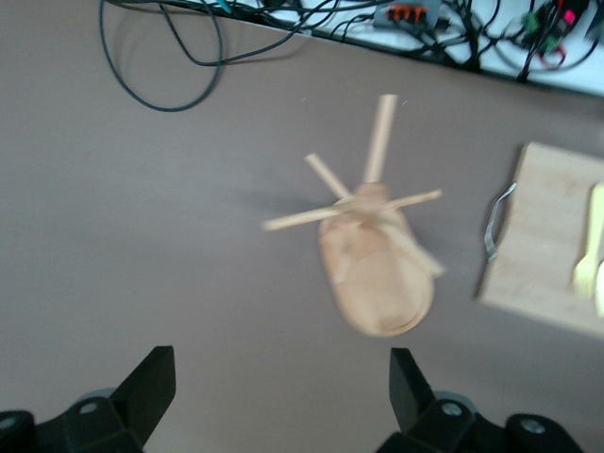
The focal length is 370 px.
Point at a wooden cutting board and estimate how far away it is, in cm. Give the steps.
Position in the image: (527, 282)
Endpoints: (540, 319), (581, 155)
Apparent span = sqrt((581 - 540)**2 + (319 - 155)**2) = 169 px
Physical span ~ 24.4 cm
Distance = focal length * physical span / apparent span = 370 * 24.4 / 169 = 53.4 cm
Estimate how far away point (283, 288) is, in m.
0.571
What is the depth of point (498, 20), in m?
0.555
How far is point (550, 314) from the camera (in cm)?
51.9
